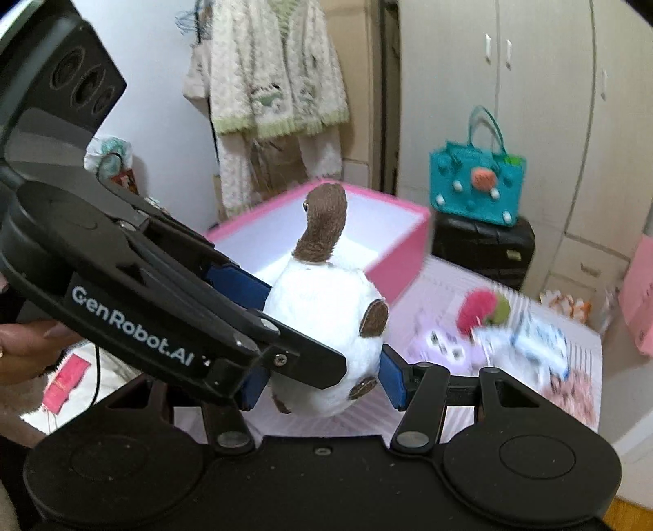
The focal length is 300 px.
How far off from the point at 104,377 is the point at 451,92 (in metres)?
1.357

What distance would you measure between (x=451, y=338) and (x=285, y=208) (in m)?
0.318

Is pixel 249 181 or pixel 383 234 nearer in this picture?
pixel 383 234

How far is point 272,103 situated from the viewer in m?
0.912

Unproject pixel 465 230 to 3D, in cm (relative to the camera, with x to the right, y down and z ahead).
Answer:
(45.6, -16.9, 88.5)

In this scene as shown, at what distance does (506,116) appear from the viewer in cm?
77.5

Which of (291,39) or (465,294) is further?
(291,39)

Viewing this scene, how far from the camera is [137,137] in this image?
44.46 inches

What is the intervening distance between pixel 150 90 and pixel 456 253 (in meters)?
1.501

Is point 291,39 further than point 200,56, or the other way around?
point 200,56

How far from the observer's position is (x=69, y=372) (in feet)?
1.868

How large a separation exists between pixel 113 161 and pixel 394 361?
138.5 centimetres

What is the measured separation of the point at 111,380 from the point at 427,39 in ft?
4.621

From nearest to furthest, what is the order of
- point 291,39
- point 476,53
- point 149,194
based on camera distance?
1. point 476,53
2. point 291,39
3. point 149,194

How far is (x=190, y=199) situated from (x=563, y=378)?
1.712m

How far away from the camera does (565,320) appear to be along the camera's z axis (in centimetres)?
37.3

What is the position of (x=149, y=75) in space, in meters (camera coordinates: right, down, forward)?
(-0.811, -0.972, 1.005)

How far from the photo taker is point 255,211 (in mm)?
436

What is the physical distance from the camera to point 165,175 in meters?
1.342

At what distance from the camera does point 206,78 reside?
1065 millimetres

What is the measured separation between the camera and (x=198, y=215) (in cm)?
159.8

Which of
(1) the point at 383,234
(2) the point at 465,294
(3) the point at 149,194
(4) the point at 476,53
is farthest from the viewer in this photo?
(3) the point at 149,194

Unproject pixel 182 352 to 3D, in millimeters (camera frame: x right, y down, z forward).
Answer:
(-33, 17, 66)
